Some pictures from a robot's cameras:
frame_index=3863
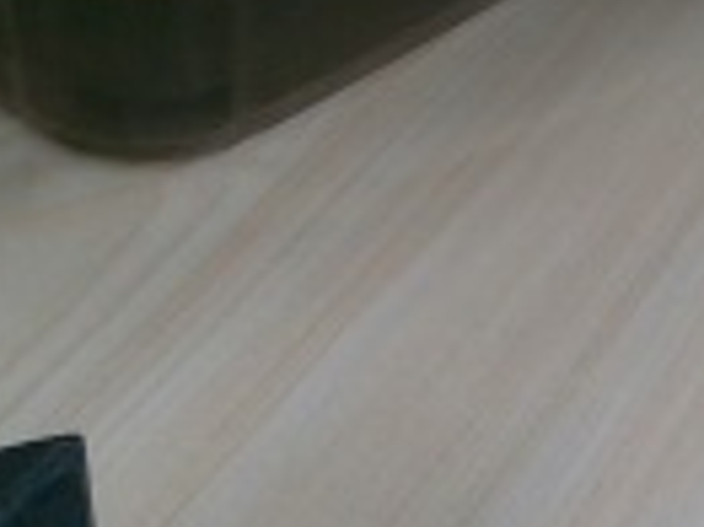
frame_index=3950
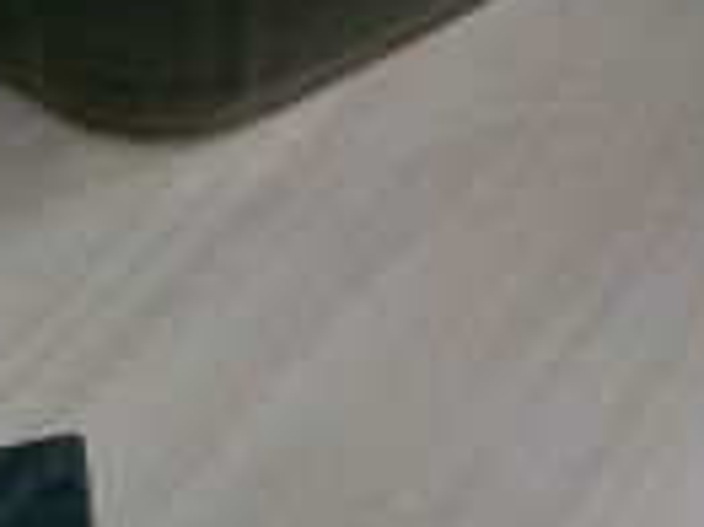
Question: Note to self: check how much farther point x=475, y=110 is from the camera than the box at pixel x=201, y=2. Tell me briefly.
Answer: Close to 3.4 centimetres.

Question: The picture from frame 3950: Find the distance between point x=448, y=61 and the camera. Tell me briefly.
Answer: Close to 27.1 centimetres.

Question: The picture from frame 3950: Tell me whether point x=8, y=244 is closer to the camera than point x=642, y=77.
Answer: Yep.

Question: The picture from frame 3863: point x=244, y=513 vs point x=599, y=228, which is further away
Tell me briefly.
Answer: Point x=599, y=228 is further.

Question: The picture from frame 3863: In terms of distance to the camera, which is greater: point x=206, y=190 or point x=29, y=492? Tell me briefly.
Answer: The more distant is point x=206, y=190.

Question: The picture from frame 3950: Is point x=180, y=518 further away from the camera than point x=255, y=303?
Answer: Nope.

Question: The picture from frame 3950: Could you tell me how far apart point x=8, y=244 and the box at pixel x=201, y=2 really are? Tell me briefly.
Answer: Looks like 5.5 centimetres.

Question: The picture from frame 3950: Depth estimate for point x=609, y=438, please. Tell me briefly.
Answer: Approximately 19.1 centimetres.

